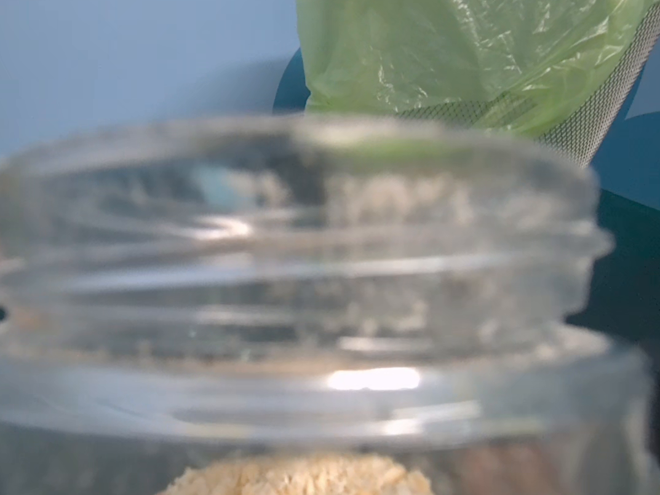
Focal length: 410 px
Camera distance of the spot at (174, 8) (cm)?
About 49.9cm.
Measure the straight-line distance from the spot at (282, 66) to the spot at (7, 11). (Unit: cm)
I'd say 32.8cm.
Depth to the spot at (282, 66), please. (Unit: cm)
Maybe 61.9cm.
Which lies at the greater depth: the spot at (37, 17) or the spot at (516, 112)?
The spot at (37, 17) is more distant.
The spot at (79, 110) — depth (cm)?
It's 46.8cm away.
the depth at the spot at (516, 22) (cm)?
Its depth is about 25.7cm.
what is distance of the spot at (7, 11) to the camera
(Unit: cm)
Roughly 39.6cm from the viewpoint.
If you stretched a string from the spot at (79, 110) straight to the spot at (516, 22), how long would it be (cm)?
It comes to 44.1cm.
